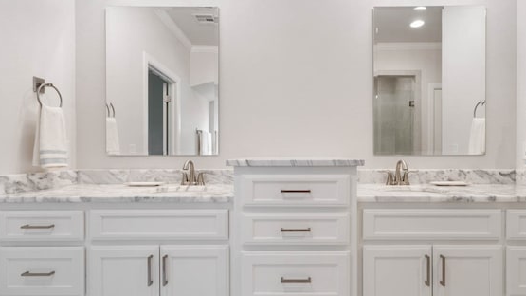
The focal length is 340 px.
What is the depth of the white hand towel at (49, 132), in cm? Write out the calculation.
Endpoints: (54, 106), (50, 167)
True size ≈ 30.5 cm
Size in the image = √((54 - 50)² + (167 - 106)²) = 61 px
Distance from the camera = focal length · true size / size in the image = 340 · 30.5 / 61 = 170.0 cm
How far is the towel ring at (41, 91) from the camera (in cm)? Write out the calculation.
Endpoints: (36, 95), (62, 95)
True size ≈ 13.3 cm
Size in the image = 62 - 36 = 26 px
Distance from the camera = focal length · true size / size in the image = 340 · 13.3 / 26 = 173.9 cm
